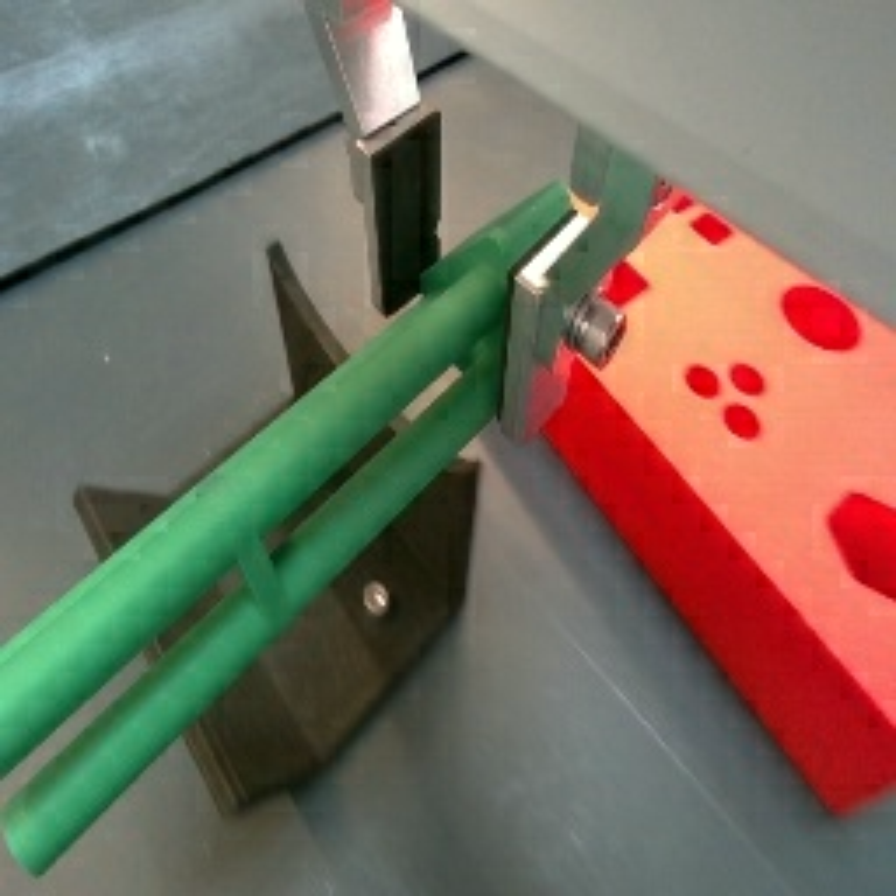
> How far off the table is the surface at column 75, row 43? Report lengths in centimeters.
It's 6 centimeters up.
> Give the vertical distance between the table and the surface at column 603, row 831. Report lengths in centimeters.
It's 0 centimeters up.
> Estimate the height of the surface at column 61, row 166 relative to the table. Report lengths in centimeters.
Its height is 3 centimeters.
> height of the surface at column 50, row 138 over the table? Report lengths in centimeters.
Its height is 4 centimeters.
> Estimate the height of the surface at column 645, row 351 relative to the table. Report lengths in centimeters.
Its height is 5 centimeters.
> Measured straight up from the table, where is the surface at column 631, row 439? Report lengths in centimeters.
It's 4 centimeters up.
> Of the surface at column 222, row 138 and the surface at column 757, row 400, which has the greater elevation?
The surface at column 757, row 400 is higher.
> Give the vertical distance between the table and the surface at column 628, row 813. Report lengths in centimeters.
It's 0 centimeters up.
